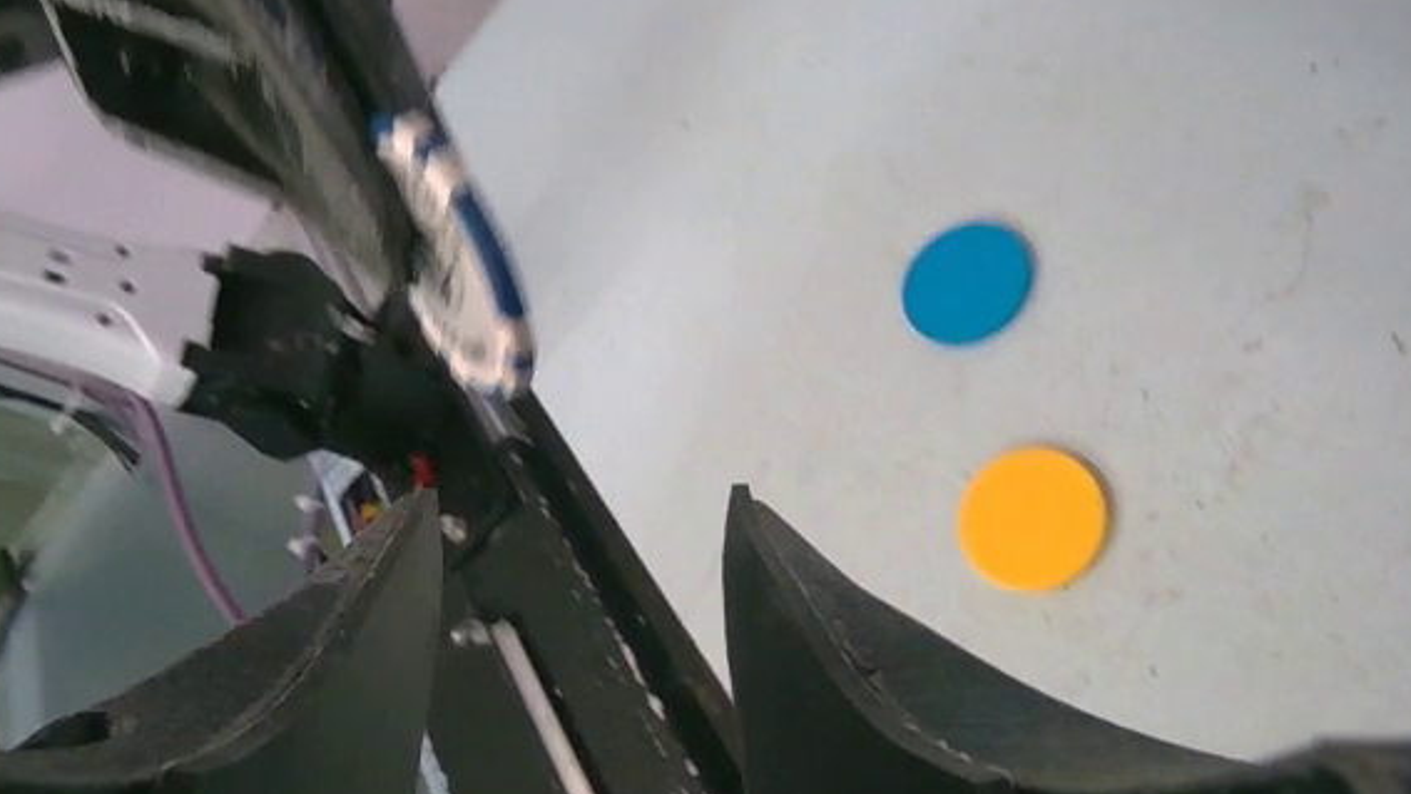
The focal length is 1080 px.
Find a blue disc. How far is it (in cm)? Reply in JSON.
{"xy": [974, 272], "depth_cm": 41.2}
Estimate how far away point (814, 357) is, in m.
0.451
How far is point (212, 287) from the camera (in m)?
0.503
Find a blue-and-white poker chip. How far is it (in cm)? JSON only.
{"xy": [469, 292], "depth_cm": 14.0}
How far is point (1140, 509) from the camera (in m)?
0.346
